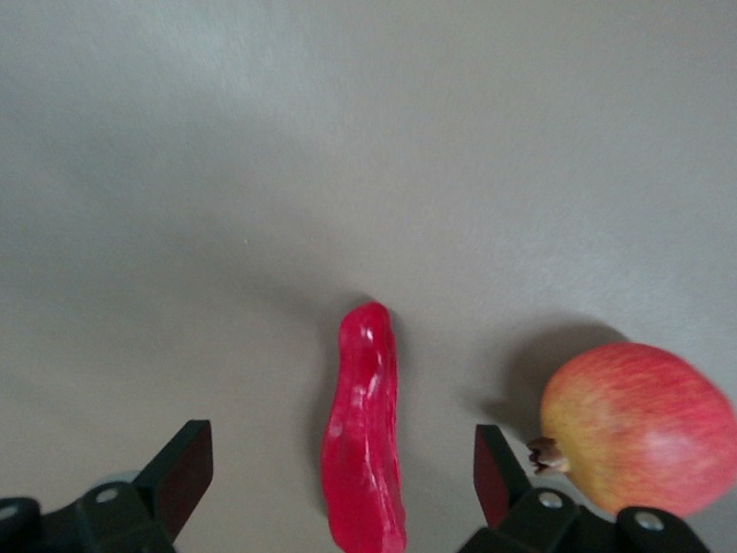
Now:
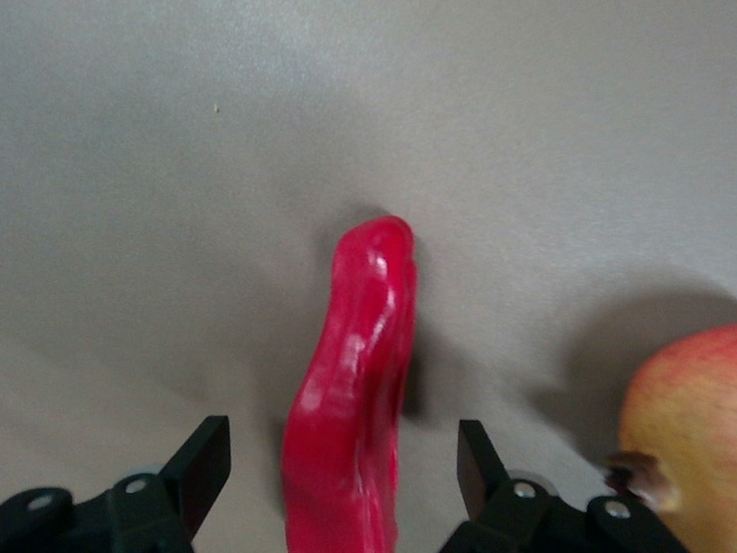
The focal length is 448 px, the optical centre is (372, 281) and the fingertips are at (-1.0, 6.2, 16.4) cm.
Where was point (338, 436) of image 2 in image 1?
[356, 451]
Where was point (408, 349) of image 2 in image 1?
[394, 387]
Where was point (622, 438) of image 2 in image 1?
[540, 429]
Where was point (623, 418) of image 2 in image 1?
[539, 416]
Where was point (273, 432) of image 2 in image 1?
[309, 453]
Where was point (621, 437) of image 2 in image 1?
[539, 428]
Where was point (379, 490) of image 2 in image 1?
[387, 483]
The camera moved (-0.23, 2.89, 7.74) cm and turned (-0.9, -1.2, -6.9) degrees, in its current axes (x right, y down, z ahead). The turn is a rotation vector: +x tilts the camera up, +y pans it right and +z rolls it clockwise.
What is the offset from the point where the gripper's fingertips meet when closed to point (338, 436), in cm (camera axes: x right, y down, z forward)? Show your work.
Match in image 1: (356, 451)
Lens distortion: small
Corrected for the turn = (356, 451) rotated by (0.9, 1.2, 6.9) degrees = (346, 440)
Shift in x = 346 − 338 = 8 px, too small to triangulate
Depth ≈ 13.5 cm
Right of the camera = (x − centre x) × depth / focal length = (338 − 372) × 13.5 / 448 = -1.0 cm
Down from the camera = (y − centre y) × depth / focal length = (436 − 281) × 13.5 / 448 = 4.7 cm
Offset = (right, down, depth) − fingertips = (-1.0, 4.7, 13.5) − (-1.0, 6.2, 16.4) = (0.0, -1.5, -2.9) cm
If I closed now, would that point be between the fingertips? maybe
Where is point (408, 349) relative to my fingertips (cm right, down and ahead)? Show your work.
Match in image 1: (394, 387)
Lens distortion: small
Corrected for the turn = (394, 387) rotated by (0.9, 1.2, 6.9) degrees = (391, 382)
Shift in y = 382 − 349 = 33 px
Pixels from centre = 382 − 281 = 101 px
Depth = (focal length × move down − pixels from centre × move ahead) / shift = (448 × 2.89 − 101 × 7.74) / 33 = (1294.72 − 781.74) / 33 = 512.98 / 33 = 15.5 cm
Right of the camera = (x − centre x) × depth / focal length = (408 − 372) × 15.5 / 448 = 1.2 cm
Down from the camera = (y − centre y) × depth / focal length = (349 − 281) × 15.5 / 448 = 2.4 cm
Offset = (right, down, depth) − fingertips = (1.2, 2.4, 15.5) − (-1.0, 6.2, 16.4) = (2.2, -3.8, -0.9) cm
If I closed now, would that point be between the fingertips? no
